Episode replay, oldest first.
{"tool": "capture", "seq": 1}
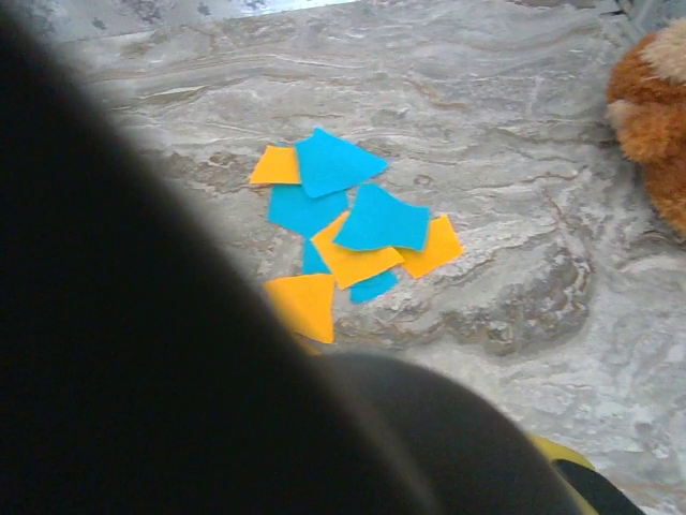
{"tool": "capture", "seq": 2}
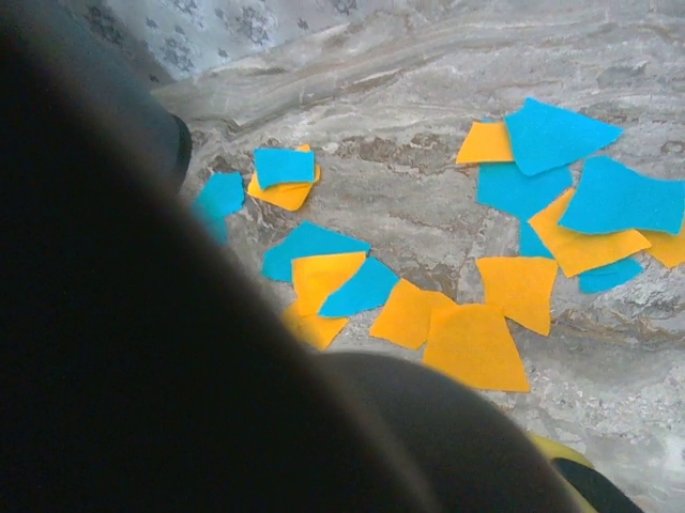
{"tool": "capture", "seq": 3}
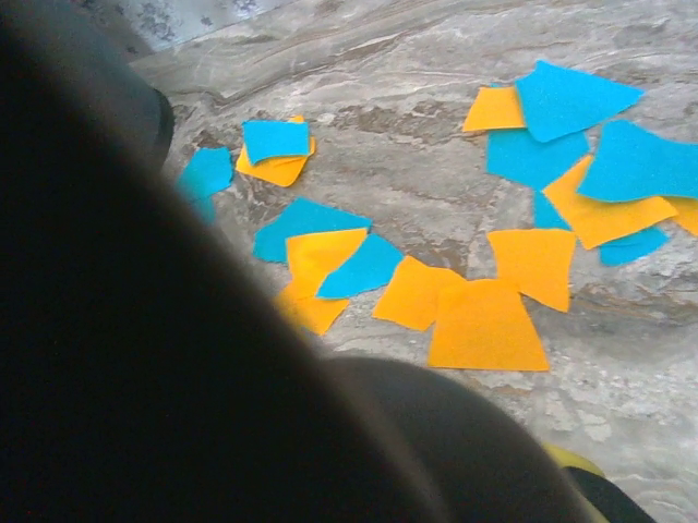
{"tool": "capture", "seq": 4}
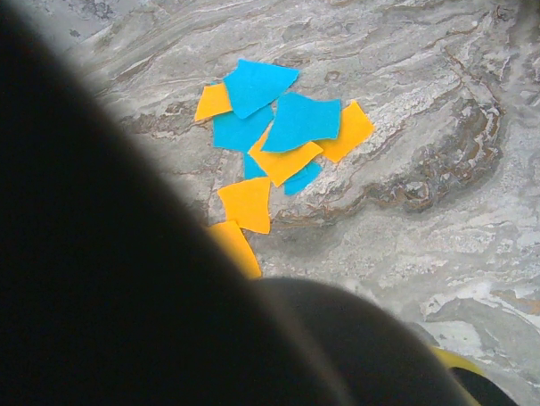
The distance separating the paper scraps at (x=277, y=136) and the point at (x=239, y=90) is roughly 0.080m.
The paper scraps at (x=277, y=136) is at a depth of 0.309m.
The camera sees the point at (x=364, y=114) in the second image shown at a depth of 0.405m.
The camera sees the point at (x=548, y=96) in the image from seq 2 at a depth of 0.334m.
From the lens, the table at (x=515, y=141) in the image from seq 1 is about 0.360m away.
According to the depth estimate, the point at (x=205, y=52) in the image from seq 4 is 0.400m from the camera.
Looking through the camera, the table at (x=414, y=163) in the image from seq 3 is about 0.322m away.
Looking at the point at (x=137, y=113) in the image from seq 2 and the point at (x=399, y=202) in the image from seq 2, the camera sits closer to the point at (x=399, y=202) in the image from seq 2.
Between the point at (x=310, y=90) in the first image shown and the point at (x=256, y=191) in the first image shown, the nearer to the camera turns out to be the point at (x=256, y=191) in the first image shown.
